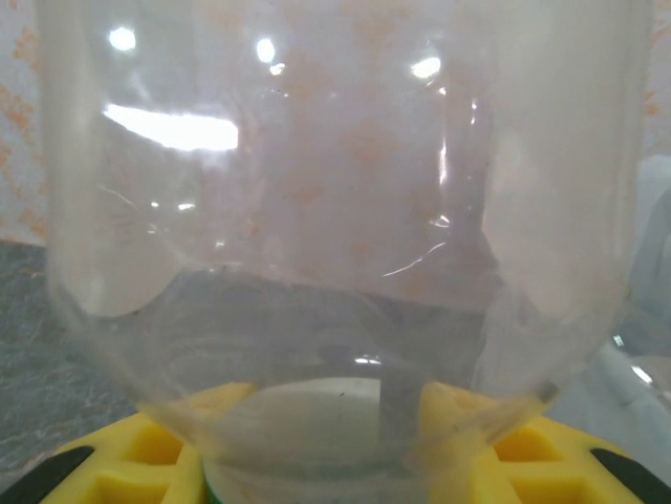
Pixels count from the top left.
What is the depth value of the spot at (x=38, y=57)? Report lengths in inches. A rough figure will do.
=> 17 in.
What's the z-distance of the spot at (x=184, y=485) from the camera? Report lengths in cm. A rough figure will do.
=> 6 cm.
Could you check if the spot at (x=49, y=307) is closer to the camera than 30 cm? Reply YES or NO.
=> NO.
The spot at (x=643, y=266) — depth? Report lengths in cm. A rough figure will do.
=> 31 cm.
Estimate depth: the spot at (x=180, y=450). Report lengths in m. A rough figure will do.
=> 0.07 m.
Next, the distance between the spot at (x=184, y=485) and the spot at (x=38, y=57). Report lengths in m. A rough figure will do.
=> 0.54 m.
